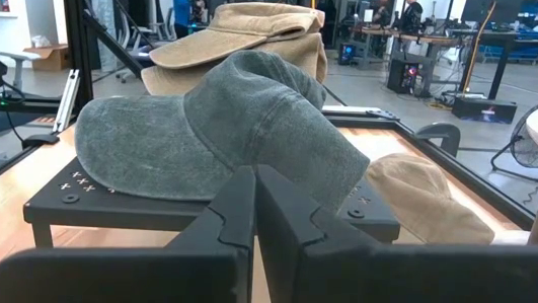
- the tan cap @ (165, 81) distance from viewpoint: 0.36 meters.
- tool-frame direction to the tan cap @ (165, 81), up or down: Down.
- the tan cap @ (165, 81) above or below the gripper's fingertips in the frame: Above.
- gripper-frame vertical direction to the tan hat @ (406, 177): Down.
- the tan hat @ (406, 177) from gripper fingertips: 0.36 meters.
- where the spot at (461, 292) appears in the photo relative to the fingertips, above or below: Below.
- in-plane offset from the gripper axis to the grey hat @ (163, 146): 0.05 meters left, 0.03 meters down.
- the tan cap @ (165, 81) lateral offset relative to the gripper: 0.08 meters left.
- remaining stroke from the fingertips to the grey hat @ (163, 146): 0.10 meters.
